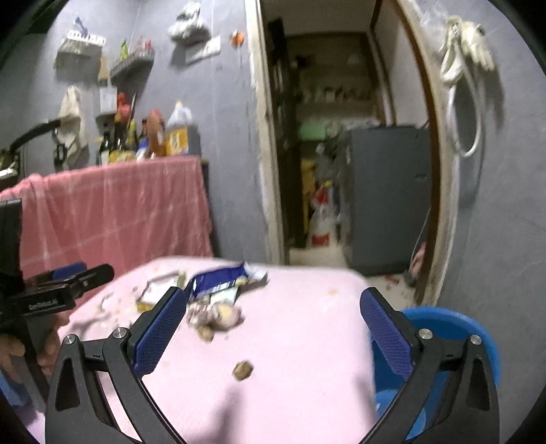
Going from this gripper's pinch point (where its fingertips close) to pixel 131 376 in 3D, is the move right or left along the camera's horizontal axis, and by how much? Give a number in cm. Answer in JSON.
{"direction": "left", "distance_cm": 4.3}

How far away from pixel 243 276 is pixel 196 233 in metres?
0.43

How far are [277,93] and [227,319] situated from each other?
1.61 metres

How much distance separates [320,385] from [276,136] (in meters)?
0.79

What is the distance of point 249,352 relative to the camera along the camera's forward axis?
191 millimetres

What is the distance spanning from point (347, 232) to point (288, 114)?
0.95 meters

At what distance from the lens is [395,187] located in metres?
0.95

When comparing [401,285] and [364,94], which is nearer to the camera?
[401,285]

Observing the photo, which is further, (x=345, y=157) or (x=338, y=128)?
(x=338, y=128)

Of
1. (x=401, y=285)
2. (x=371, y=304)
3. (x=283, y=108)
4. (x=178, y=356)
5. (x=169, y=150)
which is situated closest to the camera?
(x=371, y=304)

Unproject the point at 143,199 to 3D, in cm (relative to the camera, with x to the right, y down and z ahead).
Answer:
(-32.4, -7.3, 46.0)

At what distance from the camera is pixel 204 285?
29.2 centimetres

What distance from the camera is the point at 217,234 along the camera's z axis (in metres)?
0.85

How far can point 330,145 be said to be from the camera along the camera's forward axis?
5.050 ft

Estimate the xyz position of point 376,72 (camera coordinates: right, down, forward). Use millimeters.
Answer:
(978, -1434, 1357)

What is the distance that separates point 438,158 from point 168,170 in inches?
38.38

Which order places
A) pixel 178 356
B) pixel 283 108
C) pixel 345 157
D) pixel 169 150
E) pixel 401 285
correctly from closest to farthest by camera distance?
pixel 178 356
pixel 169 150
pixel 401 285
pixel 345 157
pixel 283 108

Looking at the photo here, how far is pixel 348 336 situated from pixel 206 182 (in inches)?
29.64

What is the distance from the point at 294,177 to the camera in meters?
1.54

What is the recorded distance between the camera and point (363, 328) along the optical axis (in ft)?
0.69

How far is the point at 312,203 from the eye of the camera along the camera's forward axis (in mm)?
1649

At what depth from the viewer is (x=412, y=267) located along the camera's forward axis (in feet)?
3.26

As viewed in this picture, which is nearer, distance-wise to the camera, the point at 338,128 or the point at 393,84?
the point at 393,84

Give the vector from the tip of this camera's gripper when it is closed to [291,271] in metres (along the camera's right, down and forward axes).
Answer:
(0.035, 0.039, 0.232)

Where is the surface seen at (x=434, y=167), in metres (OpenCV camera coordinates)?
(0.682, -0.252, 0.654)

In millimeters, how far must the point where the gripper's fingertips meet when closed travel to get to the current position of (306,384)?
106

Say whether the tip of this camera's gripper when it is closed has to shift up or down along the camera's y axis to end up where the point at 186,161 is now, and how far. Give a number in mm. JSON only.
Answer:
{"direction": "up", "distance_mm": 254}
